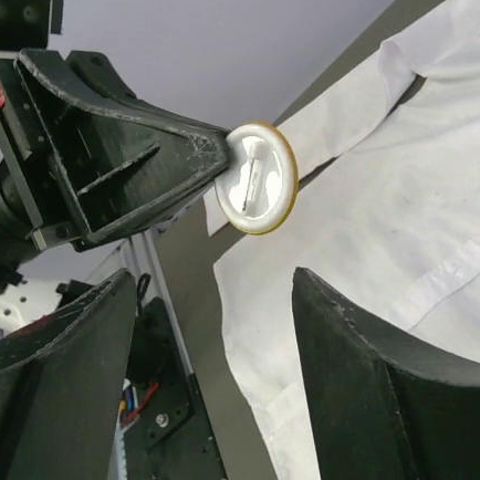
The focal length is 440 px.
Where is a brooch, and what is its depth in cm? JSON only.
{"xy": [257, 177], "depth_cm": 16.2}
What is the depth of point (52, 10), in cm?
24.4
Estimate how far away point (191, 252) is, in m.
0.631
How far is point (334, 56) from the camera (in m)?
0.732
